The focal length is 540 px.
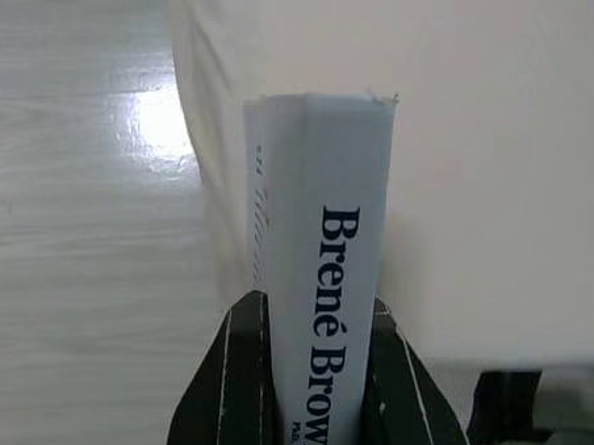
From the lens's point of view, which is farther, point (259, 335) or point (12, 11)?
point (12, 11)

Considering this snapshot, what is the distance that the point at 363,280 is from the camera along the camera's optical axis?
2.63 inches

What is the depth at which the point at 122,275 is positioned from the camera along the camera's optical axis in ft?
2.086

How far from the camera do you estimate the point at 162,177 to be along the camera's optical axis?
2.109 feet

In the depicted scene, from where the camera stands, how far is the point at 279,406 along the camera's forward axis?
0.070 meters

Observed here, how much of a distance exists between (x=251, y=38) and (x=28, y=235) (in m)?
0.475

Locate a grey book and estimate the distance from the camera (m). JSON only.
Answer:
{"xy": [321, 293], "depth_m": 0.066}

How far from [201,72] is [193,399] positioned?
0.869 ft

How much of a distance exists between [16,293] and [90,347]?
0.380ft

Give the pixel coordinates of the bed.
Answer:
(502, 200)

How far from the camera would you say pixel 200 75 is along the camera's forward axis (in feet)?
1.012

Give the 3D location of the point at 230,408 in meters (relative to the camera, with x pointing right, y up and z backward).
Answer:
(-0.009, -0.024, -0.067)

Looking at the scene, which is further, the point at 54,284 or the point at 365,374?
the point at 54,284

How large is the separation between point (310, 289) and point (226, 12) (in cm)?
25.4

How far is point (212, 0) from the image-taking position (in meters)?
0.289

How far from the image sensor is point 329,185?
0.064 m

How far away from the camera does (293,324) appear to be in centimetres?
6.6

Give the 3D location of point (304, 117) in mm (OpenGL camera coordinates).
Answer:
(1, 12, -63)

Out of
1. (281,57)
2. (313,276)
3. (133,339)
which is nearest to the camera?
(313,276)
